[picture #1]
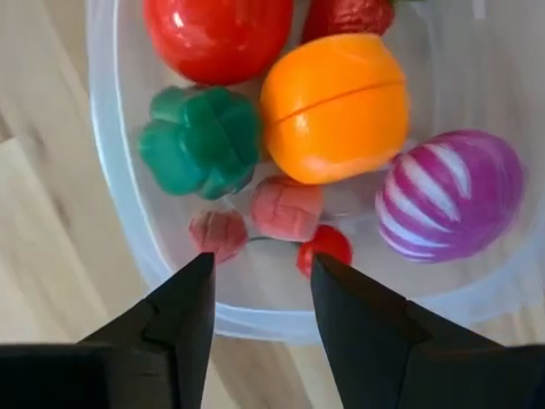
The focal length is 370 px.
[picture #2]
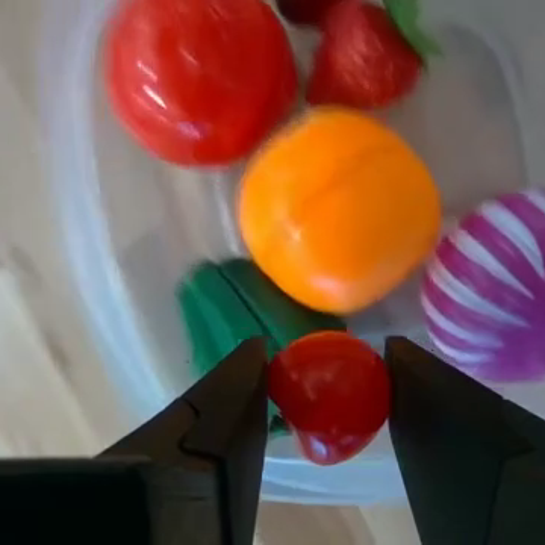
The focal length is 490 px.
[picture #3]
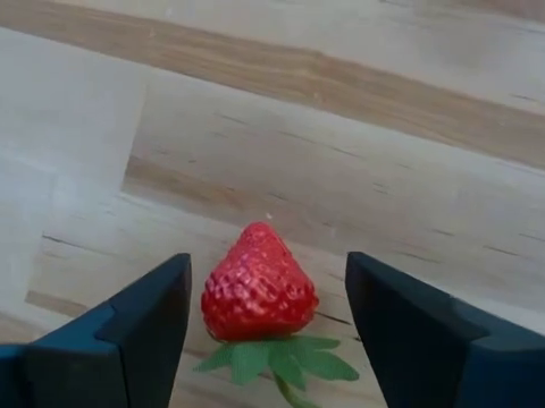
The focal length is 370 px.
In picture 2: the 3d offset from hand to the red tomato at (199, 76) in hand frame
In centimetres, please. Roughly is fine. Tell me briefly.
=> That's 3 centimeters left, 6 centimeters up and 4 centimeters forward.
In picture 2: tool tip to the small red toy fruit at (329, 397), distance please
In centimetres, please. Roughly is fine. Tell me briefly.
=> The gap is 2 centimeters.
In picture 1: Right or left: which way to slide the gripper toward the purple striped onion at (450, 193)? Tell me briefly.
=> Should be right.
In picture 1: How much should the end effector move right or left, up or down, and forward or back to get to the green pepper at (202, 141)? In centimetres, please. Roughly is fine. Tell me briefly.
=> 2 centimeters left, 3 centimeters up and 2 centimeters forward to get there.
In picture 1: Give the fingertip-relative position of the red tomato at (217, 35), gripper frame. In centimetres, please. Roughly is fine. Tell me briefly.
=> Move 2 centimeters left, 7 centimeters up and 3 centimeters forward.
